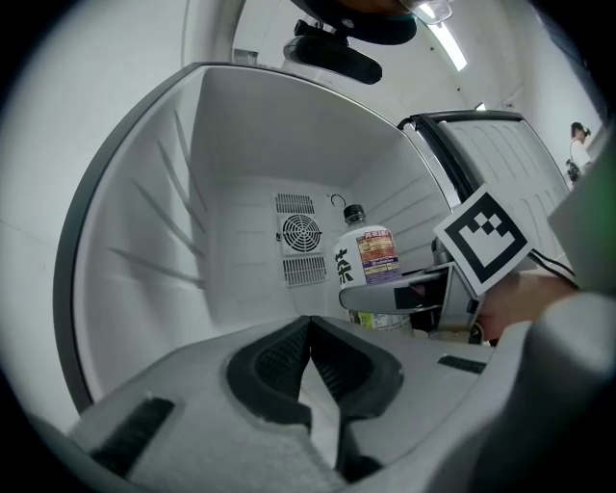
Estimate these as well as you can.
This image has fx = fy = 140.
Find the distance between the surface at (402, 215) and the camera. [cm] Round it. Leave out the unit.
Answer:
26
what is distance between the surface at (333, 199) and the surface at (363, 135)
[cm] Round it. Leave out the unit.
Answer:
17
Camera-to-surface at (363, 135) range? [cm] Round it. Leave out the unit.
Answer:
23
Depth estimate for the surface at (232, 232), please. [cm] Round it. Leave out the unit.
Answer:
25
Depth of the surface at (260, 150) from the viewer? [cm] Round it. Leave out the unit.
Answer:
23
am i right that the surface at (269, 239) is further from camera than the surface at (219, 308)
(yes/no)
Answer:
yes
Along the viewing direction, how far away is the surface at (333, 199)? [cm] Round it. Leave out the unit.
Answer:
37
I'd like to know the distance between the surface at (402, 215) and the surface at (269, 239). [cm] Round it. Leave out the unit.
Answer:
27
